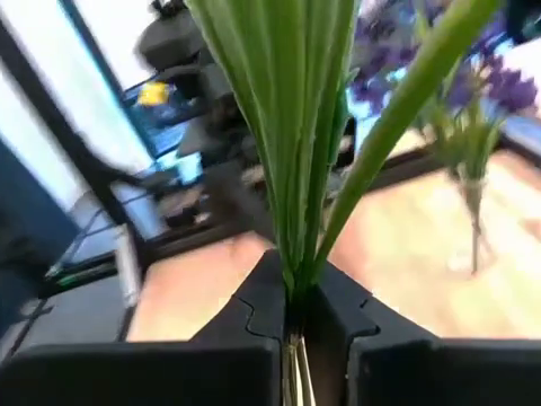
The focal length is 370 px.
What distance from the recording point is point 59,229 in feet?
9.226

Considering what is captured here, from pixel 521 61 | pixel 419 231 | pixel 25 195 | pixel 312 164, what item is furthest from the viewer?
pixel 25 195

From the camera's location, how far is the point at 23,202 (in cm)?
251.8

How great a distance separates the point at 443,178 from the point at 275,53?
26.79 inches

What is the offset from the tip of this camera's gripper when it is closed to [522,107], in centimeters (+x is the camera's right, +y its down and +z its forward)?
(23.7, -11.2, 25.2)

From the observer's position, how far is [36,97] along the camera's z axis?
56.3 centimetres

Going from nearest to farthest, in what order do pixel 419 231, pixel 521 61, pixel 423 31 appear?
pixel 423 31 → pixel 419 231 → pixel 521 61

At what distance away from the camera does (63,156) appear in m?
0.617

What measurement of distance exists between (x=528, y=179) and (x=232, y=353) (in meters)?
0.710

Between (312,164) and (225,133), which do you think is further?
(225,133)

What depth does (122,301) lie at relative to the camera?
26.99 inches

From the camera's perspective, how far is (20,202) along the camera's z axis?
2507 millimetres

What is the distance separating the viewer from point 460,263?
50.6cm

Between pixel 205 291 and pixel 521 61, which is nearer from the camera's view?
pixel 205 291

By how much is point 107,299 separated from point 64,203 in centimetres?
260.2

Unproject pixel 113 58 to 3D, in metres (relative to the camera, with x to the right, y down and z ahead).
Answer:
(-1.175, -1.081, 2.701)

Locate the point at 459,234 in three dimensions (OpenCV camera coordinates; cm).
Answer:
(28.2, 4.6, 55.4)

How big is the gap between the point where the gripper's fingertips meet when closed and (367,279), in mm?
460

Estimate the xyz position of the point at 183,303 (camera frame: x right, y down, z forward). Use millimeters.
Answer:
(-151, 174, 626)

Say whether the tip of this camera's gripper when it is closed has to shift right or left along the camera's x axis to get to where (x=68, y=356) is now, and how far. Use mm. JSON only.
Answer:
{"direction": "left", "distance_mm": 27}

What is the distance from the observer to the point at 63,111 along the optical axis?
1.947 ft

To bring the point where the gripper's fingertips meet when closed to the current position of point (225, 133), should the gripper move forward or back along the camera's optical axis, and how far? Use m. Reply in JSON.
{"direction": "forward", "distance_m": 0.195}

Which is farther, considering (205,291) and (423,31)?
(205,291)

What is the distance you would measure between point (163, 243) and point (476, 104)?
62.2 cm

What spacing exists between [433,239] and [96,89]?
2988mm

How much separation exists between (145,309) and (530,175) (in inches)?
27.20

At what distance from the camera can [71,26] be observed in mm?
2638
